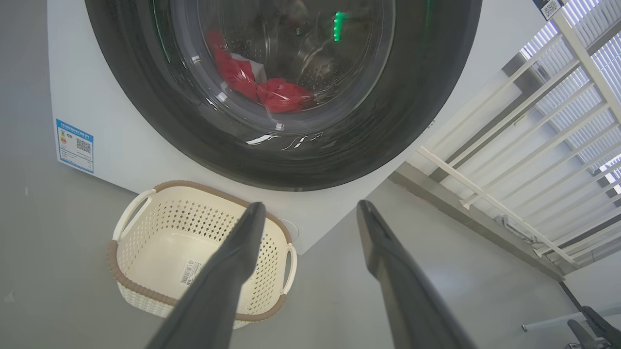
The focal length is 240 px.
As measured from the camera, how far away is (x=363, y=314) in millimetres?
687

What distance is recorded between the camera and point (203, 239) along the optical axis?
0.563 m

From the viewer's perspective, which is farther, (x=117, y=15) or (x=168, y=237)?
(x=168, y=237)

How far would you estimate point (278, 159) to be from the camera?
404 mm

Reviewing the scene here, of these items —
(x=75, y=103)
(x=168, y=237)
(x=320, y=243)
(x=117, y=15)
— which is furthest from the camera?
(x=320, y=243)

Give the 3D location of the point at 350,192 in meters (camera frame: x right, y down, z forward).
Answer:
(0.084, 0.011, 0.505)

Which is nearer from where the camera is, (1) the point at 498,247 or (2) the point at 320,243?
(2) the point at 320,243

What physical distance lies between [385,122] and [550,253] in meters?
2.688

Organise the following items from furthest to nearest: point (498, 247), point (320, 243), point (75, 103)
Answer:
point (498, 247)
point (320, 243)
point (75, 103)

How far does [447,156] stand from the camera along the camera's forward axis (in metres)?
1.549

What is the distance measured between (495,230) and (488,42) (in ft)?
6.070

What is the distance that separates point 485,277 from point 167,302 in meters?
1.562

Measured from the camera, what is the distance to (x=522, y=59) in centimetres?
116.2

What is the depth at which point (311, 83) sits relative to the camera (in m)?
0.448

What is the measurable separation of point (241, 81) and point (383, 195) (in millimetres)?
1019

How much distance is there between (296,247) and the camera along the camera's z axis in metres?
0.642

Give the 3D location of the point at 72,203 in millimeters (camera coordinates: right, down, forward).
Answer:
(-487, 32, 464)

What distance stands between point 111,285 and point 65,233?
0.442 ft

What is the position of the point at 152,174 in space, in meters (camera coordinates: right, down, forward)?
(-0.329, -0.028, 0.487)

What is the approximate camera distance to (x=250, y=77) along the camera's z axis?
440mm

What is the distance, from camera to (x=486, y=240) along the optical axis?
1708 millimetres

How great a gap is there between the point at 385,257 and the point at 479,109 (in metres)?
1.664

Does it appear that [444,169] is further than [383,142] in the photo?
Yes
